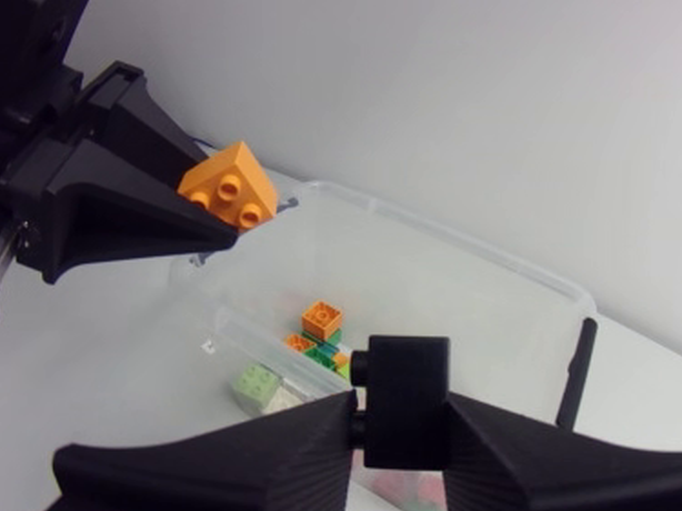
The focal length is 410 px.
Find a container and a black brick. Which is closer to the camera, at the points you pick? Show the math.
Container: pixel (462, 275), depth ≈ 35.6 cm
Black brick: pixel (404, 395), depth ≈ 9.9 cm
Compare the depths: 9.9 < 35.6
Closer to the camera: black brick
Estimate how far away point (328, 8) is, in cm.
53.9
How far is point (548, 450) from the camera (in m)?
0.056
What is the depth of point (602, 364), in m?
0.500
